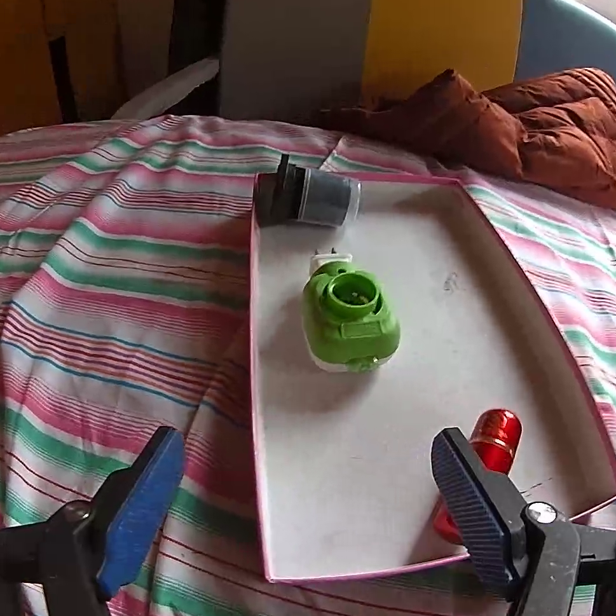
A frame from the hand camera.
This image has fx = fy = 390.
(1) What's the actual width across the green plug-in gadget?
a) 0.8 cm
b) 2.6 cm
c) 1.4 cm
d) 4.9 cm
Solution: d) 4.9 cm
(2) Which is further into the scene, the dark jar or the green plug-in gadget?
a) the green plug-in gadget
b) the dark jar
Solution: b) the dark jar
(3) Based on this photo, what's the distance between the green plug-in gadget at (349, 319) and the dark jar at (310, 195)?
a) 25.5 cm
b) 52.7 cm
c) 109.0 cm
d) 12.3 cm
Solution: d) 12.3 cm
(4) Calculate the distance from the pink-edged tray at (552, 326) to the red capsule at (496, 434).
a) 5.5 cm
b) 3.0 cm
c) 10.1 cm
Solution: c) 10.1 cm
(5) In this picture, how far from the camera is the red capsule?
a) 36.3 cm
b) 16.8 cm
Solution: b) 16.8 cm
